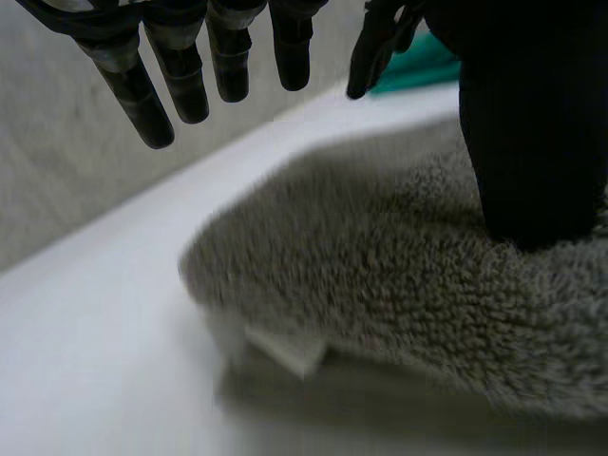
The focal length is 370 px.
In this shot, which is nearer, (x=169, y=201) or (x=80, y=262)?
(x=80, y=262)

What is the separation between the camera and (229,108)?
0.693 m

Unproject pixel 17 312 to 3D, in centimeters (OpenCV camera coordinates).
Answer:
(-27.7, 7.8, 35.6)

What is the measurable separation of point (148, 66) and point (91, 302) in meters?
0.442

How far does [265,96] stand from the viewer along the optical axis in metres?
0.734

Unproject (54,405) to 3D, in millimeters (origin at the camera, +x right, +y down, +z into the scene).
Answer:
(-141, 98, 208)

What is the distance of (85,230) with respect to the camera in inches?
21.69

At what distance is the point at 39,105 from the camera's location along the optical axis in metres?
0.521

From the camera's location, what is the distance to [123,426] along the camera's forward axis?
0.177 m

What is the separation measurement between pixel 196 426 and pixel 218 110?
61.1cm

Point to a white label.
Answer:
[286,351]

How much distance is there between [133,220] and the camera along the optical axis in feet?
1.579

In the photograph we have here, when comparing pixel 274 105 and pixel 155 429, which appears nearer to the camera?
pixel 155 429

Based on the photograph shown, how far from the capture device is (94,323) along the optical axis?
0.897 feet

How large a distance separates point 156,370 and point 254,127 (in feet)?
1.958

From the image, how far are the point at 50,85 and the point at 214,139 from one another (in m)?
0.254

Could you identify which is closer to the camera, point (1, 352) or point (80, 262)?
point (1, 352)

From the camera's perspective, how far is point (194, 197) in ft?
1.520
